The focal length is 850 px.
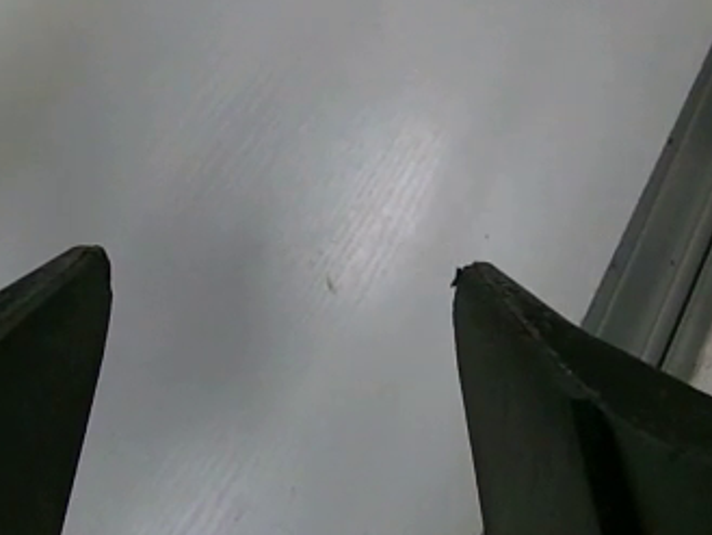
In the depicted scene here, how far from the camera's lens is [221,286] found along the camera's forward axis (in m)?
0.295

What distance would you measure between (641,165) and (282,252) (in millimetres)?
183

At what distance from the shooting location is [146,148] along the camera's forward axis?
28.2cm

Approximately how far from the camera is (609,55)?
1.255 ft

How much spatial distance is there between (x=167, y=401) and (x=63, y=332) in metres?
0.166

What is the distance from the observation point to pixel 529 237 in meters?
0.360

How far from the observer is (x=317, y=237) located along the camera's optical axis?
31.3 centimetres

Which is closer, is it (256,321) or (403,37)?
(256,321)

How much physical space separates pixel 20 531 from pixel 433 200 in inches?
9.66

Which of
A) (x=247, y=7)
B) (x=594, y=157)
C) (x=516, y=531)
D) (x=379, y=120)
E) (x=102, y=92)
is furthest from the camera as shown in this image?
(x=594, y=157)

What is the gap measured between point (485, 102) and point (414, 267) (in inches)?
3.00

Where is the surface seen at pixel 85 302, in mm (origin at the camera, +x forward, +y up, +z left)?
(137, -6, 44)

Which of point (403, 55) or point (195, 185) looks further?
point (403, 55)

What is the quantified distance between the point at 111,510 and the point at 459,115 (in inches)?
7.70

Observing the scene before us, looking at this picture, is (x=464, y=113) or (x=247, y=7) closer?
(x=247, y=7)

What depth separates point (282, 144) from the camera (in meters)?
0.306

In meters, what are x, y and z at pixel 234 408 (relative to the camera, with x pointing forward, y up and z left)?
(0.298, -0.048, 0.042)

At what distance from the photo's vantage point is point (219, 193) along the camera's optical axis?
0.966 feet

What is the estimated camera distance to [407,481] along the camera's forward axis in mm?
331

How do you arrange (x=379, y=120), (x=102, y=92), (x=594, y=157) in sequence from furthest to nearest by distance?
1. (x=594, y=157)
2. (x=379, y=120)
3. (x=102, y=92)

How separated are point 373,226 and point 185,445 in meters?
0.104

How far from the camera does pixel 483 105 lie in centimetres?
34.9

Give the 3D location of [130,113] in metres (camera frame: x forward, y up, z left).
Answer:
(0.279, 0.052, 0.076)
